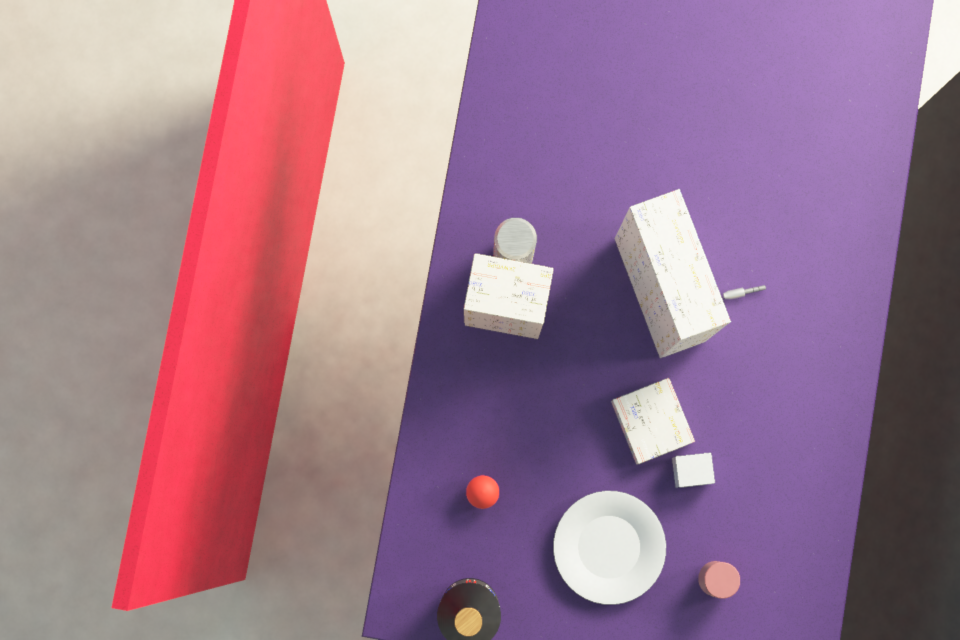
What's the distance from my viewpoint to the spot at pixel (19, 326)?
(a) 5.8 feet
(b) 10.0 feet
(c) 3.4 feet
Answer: (b)
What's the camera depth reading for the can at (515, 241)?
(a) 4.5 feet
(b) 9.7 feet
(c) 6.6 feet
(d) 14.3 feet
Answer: (c)
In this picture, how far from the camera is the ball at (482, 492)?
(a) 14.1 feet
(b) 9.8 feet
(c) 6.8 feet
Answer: (c)
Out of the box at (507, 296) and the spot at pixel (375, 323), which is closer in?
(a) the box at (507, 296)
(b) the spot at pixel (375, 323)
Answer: (a)
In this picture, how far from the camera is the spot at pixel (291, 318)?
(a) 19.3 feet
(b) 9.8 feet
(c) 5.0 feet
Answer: (b)
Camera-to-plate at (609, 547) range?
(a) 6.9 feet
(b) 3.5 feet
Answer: (a)
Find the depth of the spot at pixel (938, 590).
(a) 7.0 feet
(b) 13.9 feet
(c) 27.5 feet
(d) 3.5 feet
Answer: (a)
